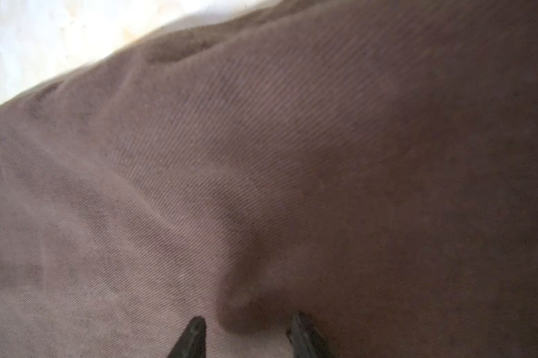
Please say distance from gripper finger tip until the fabric at pixel (324, 158).
Answer: roughly 7.2 cm
